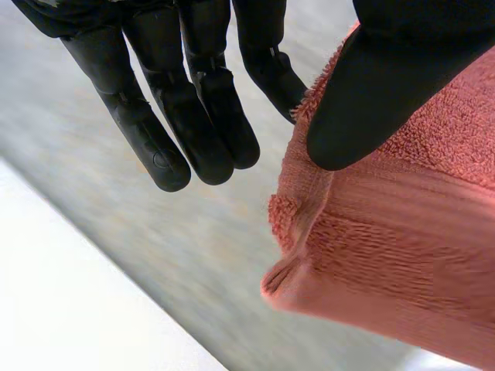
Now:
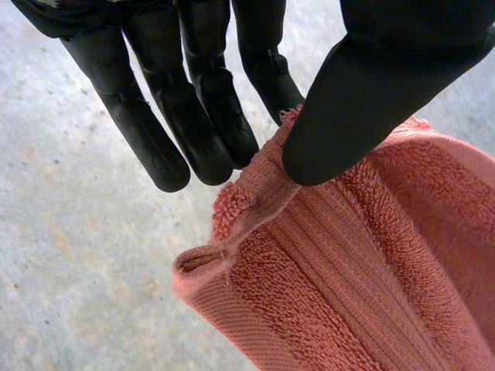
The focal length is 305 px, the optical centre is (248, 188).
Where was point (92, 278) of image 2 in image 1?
[212, 206]
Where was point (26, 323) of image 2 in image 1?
[172, 257]
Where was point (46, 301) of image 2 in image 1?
[181, 235]
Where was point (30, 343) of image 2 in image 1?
[181, 273]
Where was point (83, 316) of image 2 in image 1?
[217, 241]
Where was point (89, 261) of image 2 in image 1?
[204, 191]
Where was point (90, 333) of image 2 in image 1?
[227, 255]
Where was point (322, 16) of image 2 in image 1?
out of view
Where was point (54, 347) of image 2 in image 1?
[202, 273]
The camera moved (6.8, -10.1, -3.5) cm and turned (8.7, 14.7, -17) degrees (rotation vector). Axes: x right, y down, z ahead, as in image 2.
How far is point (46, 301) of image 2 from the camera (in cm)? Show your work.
Match in image 1: (181, 235)
Lens distortion: small
Corrected for the turn = (181, 235) rotated by (-8.7, -14.7, 17) degrees = (69, 253)
Disparity in y = 253 − 301 = -48 px
Pixels from centre = 253 − 188 = 65 px
Depth = (focal length × move down − pixels from centre × move ahead) ÷ disparity = (305 × (-10.1) − 65 × (-3.5)) ÷ (-48) = (-3080.5 − (-227.5)) ÷ (-48) = -2853 ÷ (-48) = 59.4 cm
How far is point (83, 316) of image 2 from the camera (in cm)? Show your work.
Match in image 1: (217, 241)
Lens distortion: small
Corrected for the turn = (217, 241) rotated by (-8.7, -14.7, 17) degrees = (109, 270)
Disparity in y = 270 − 316 = -46 px
Pixels from centre = 270 − 188 = 82 px
Depth = (focal length × move down − pixels from centre × move ahead) ÷ disparity = (305 × (-10.1) − 82 × (-3.5)) ÷ (-46) = (-3080.5 − (-287)) ÷ (-46) = -2793.5 ÷ (-46) = 60.7 cm
